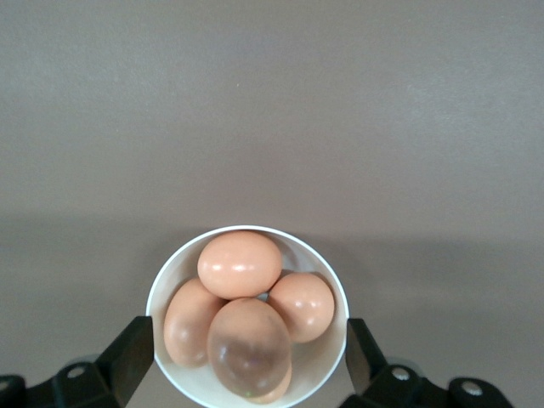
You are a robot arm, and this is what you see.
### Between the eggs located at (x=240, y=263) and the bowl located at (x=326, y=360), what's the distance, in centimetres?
8

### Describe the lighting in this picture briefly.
Soft and dim, with gentle shadows

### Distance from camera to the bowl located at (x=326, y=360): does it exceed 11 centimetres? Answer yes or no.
Yes

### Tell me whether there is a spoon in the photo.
No, there isn't.

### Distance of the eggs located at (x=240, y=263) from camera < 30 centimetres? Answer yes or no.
Yes

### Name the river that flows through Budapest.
The Danube flows through Budapest.

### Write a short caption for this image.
Brown eggs in a white bowl

